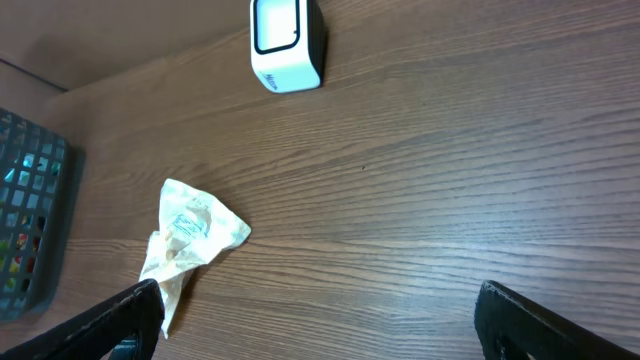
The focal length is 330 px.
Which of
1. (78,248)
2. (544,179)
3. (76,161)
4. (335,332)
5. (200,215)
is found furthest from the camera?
(76,161)

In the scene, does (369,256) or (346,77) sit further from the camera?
(346,77)

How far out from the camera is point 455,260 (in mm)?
314

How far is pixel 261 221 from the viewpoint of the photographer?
43.2 cm

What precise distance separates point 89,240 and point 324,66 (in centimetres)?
52.8

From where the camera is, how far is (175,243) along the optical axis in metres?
0.419

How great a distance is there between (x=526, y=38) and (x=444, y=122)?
12.4 cm

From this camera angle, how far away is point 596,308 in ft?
0.845

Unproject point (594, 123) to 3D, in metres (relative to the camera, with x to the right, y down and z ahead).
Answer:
(0.255, -0.051, 0.296)

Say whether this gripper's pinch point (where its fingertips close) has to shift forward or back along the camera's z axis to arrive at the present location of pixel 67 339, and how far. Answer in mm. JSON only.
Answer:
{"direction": "back", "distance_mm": 34}

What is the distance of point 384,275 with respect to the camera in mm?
340

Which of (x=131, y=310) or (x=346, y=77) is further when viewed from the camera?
(x=346, y=77)

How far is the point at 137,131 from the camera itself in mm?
630

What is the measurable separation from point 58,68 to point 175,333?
2.450 ft

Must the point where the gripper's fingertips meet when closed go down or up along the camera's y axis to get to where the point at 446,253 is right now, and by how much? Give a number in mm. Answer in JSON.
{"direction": "down", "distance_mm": 39}

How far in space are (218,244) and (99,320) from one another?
360 millimetres

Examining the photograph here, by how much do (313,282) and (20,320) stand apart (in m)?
0.631

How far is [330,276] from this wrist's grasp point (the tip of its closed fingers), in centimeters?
28.2

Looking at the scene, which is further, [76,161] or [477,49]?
[76,161]

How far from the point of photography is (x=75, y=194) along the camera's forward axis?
0.645 m

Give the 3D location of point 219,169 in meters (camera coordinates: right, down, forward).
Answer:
(-0.150, -0.014, 0.496)

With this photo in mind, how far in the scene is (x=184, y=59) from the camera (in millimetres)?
634

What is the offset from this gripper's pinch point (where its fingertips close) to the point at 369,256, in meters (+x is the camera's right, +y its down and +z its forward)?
(0.057, 0.050, 0.258)

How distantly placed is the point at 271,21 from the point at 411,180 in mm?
275

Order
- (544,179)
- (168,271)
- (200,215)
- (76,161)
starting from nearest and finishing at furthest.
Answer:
(544,179), (168,271), (200,215), (76,161)

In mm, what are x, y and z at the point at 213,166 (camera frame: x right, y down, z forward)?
(-161, -19, 504)

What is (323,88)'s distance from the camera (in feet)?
1.485
